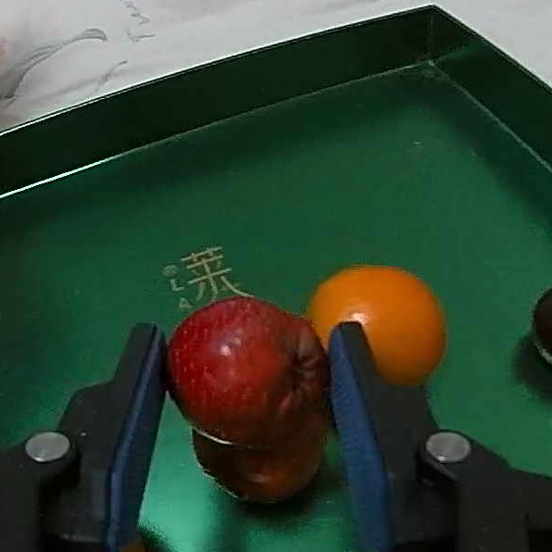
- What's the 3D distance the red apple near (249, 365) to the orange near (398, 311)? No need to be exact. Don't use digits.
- Five centimetres
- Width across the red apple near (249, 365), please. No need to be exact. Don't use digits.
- Three centimetres
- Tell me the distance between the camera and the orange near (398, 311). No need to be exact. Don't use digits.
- Fourteen centimetres
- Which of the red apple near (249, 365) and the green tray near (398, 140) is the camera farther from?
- The green tray
